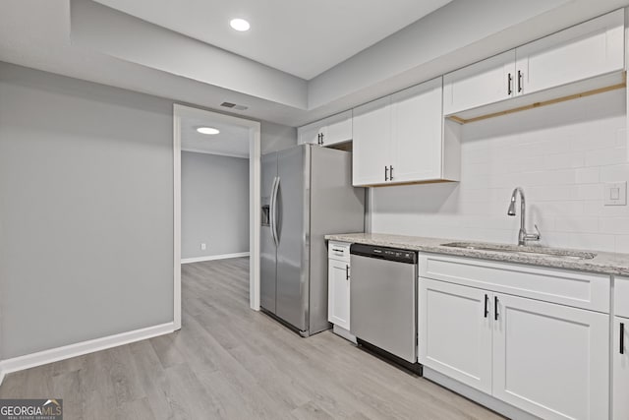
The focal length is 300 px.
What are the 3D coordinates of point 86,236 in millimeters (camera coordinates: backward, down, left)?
(-2539, 222, 1905)

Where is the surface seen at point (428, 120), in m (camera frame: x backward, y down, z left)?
(-2.43, -0.72, -0.92)

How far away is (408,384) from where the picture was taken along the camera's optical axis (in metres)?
2.08

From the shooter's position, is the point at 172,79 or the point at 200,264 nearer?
the point at 172,79

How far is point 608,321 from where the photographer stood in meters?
1.37

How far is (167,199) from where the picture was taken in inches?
116

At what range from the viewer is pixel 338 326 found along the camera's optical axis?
9.52ft

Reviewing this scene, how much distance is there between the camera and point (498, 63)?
2.03 m

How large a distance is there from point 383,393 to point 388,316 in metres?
0.53

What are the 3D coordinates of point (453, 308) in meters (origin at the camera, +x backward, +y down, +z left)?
(-1.95, 0.63, -0.90)

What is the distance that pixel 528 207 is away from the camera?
2.11 meters

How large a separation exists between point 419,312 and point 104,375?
7.55ft

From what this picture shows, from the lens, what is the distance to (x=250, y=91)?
2811mm

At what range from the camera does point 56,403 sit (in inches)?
73.4

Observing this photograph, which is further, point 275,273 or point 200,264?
point 200,264

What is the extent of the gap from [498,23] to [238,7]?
1653 mm

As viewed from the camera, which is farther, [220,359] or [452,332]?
[220,359]

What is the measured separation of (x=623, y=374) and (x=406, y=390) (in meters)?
1.12

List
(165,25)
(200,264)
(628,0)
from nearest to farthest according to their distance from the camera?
1. (628,0)
2. (165,25)
3. (200,264)

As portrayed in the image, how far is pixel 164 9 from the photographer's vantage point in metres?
2.09

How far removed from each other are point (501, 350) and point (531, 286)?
414 mm

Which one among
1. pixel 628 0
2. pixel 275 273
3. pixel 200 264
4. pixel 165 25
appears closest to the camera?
pixel 628 0

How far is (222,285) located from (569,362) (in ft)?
13.7
